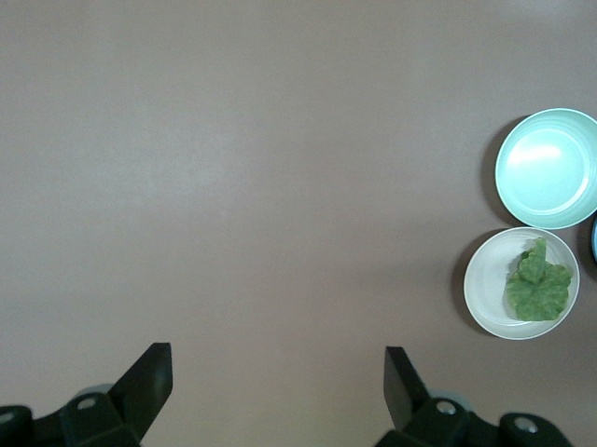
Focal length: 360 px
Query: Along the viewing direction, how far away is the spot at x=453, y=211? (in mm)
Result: 623
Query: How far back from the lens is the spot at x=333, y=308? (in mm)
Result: 638
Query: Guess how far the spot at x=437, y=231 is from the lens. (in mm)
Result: 626
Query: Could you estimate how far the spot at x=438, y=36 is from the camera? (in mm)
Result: 591
